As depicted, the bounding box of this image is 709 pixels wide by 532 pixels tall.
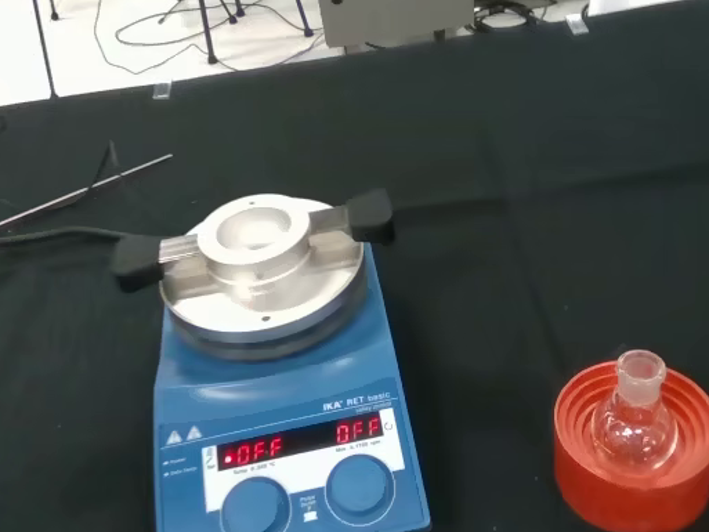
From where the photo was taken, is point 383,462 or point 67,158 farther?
point 67,158

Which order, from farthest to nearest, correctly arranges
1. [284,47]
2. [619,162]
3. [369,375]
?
[284,47] → [619,162] → [369,375]

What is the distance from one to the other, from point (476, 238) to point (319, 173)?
19.0 centimetres

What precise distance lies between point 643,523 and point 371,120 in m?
0.530

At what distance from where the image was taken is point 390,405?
537 mm

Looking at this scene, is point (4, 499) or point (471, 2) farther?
point (471, 2)

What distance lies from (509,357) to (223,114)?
1.582 ft

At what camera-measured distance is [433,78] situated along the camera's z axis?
3.106 feet

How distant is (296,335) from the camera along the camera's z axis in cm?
56.3

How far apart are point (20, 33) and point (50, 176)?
2406 millimetres

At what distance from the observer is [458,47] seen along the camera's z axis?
0.997m

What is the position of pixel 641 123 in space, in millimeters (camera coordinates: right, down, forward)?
(282, -140, 820)

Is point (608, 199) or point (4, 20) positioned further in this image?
point (4, 20)

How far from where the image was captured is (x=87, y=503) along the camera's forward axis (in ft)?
1.869

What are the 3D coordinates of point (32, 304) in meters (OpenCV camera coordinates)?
(-0.272, 0.033, 0.734)

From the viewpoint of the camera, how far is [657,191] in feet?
2.413

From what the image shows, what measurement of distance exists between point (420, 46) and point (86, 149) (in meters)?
0.404

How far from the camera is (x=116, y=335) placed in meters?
0.691

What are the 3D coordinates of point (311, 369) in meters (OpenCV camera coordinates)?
(-0.028, 0.069, 0.561)

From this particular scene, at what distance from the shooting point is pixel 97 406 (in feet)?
2.082

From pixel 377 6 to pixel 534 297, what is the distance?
195.4cm

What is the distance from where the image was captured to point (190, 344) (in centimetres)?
58.8

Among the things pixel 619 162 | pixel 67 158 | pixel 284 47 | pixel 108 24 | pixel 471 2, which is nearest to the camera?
pixel 619 162
